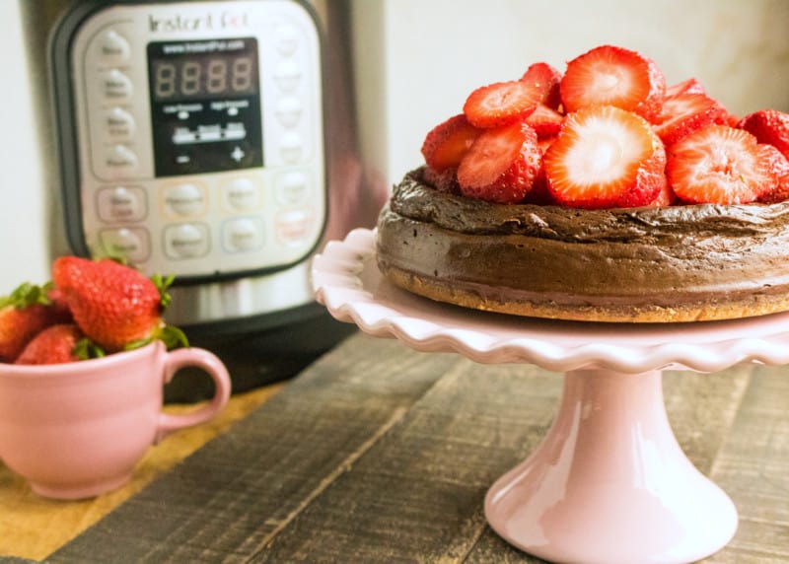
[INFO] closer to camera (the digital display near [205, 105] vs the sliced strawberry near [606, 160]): the sliced strawberry
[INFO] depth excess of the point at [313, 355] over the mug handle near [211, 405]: 0.126 m
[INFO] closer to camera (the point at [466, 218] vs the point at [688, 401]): the point at [466, 218]
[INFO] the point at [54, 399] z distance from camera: 0.648 m
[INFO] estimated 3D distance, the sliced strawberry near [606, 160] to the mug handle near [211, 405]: 0.242 m
